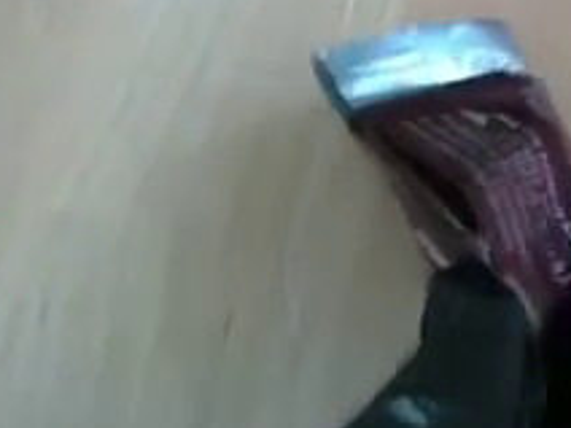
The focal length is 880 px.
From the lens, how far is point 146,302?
125 millimetres

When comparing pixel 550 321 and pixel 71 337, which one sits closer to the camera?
pixel 550 321

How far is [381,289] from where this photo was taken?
0.120m

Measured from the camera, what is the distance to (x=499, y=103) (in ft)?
0.370

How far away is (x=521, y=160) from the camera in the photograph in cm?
10.8

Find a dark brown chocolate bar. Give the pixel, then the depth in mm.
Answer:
(488,168), 108 mm

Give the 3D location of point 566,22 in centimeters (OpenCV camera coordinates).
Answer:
(4.5, -3.1, 13.4)

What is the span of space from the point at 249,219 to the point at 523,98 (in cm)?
4.2

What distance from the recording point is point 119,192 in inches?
5.22

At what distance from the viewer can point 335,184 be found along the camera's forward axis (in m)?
0.128

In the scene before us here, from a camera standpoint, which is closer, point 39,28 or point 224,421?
point 224,421

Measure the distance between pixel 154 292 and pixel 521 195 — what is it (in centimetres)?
5.1

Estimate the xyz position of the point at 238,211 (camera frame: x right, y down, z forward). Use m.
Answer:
(-0.006, -0.001, 0.128)

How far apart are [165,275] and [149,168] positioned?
0.056 feet

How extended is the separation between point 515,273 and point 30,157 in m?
0.075

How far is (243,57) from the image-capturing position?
0.139 m

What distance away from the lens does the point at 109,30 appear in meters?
0.145

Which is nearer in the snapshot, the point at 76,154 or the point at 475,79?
the point at 475,79
